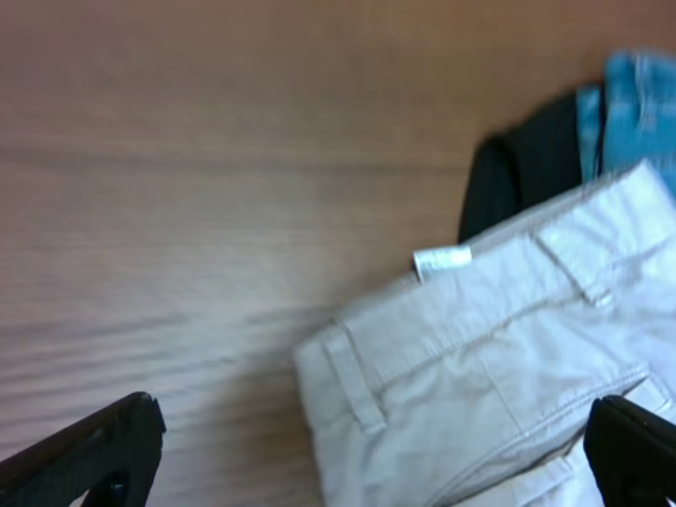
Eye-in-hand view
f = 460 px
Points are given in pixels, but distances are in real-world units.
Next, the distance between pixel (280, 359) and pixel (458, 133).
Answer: roughly 7.1 in
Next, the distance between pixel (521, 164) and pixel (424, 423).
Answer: roughly 6.8 in
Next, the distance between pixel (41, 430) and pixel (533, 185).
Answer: roughly 11.8 in
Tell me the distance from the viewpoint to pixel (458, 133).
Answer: It's about 11.6 in away.
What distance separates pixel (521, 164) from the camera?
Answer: It's roughly 11.2 in from the lens.
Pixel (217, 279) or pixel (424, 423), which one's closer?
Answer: Pixel (424, 423) is closest.
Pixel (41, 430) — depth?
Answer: About 9.1 in from the camera.
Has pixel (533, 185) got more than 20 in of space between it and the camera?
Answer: No.
